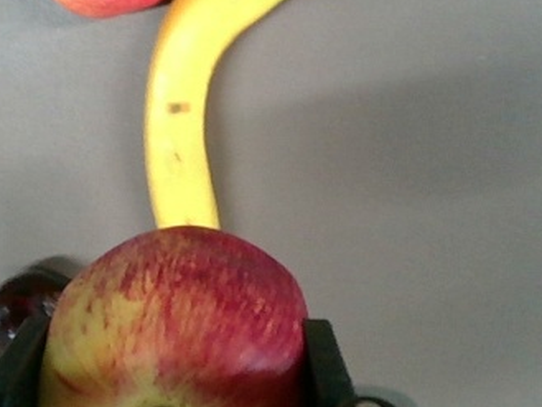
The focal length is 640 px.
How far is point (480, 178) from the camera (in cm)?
37.9
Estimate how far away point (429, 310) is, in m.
0.398
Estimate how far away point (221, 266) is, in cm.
14.8
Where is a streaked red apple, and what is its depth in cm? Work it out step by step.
Pixel: (172, 392)
Opposite edges: (42, 370), (302, 370)
Size in the image = 302 - 42 = 260 px
True size ≈ 5.7 cm
Depth = focal length * true size / size in the image = 640 * 5.7 / 260 = 14.0 cm
